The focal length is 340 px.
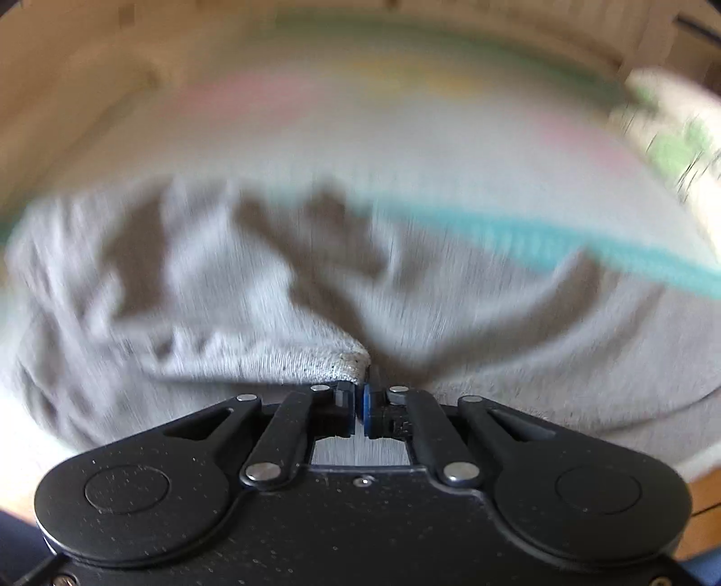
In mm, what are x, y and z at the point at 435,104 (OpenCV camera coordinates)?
(112, -323, 483)

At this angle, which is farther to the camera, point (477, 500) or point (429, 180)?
point (429, 180)

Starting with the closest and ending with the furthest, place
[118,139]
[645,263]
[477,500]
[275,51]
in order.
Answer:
[477,500]
[645,263]
[118,139]
[275,51]

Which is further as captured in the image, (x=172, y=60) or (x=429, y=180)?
(x=172, y=60)

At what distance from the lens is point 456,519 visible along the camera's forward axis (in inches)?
1.89

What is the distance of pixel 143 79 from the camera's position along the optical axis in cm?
47.3

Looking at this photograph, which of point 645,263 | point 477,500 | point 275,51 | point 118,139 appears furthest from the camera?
point 275,51

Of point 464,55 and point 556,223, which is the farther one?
point 464,55

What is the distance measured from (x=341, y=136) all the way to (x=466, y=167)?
15.7 cm

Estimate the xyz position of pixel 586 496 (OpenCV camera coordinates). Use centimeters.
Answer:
(4.2, 3.7, 4.6)

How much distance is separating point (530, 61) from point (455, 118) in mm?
820

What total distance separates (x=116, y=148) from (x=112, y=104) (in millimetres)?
195

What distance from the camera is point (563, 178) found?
0.38 meters

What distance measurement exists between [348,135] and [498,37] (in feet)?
3.37

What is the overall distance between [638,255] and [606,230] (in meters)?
0.05

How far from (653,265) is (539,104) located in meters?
0.47

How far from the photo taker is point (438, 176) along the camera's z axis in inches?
13.53

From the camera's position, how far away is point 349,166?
341 mm

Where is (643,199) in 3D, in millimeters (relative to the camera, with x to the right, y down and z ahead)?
(459, -168, 402)

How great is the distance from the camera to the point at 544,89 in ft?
2.19

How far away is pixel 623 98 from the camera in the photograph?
86.2cm

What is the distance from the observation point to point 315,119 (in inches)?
16.14

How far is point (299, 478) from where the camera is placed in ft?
0.19
